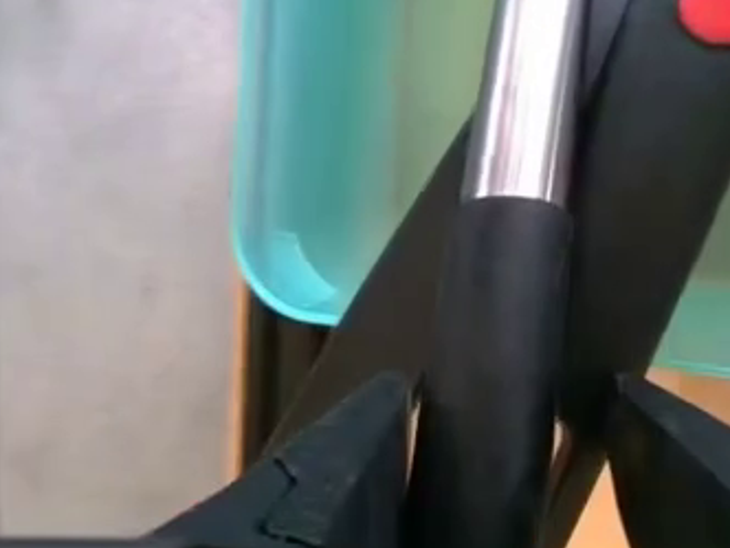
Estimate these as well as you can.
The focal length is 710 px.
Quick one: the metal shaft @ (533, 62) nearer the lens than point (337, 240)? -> Yes
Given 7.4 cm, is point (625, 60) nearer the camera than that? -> No
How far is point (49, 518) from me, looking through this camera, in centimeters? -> 153.7 cm
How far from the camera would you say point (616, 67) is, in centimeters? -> 10.0 cm
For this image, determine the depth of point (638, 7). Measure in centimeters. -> 9.9 cm
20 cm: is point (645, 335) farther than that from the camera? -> No
